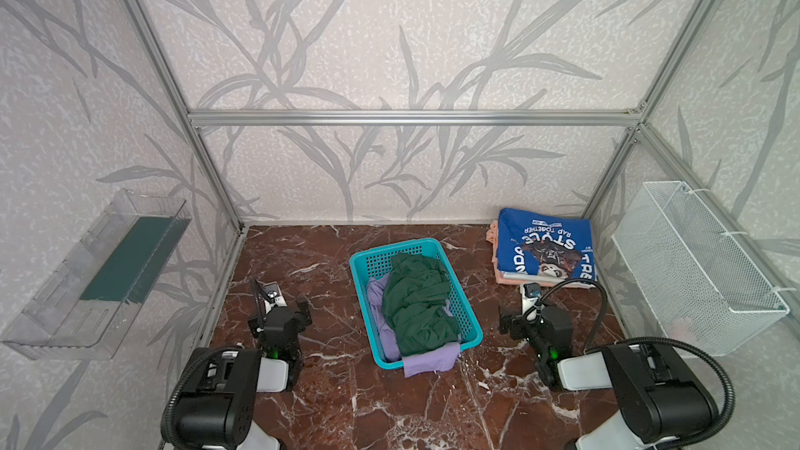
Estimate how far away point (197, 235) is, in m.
1.059
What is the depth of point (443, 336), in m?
0.876
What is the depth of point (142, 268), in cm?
64.7
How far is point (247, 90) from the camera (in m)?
0.932
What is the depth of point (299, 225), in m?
1.241
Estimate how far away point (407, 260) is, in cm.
102.8
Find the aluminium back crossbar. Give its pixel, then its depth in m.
(600, 118), 0.961 m
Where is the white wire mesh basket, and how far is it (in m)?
(702, 304), 0.783 m
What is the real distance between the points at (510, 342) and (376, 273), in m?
0.417
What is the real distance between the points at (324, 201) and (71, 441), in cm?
83.7
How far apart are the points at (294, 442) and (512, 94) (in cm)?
100.0
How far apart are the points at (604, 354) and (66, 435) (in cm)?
90.4
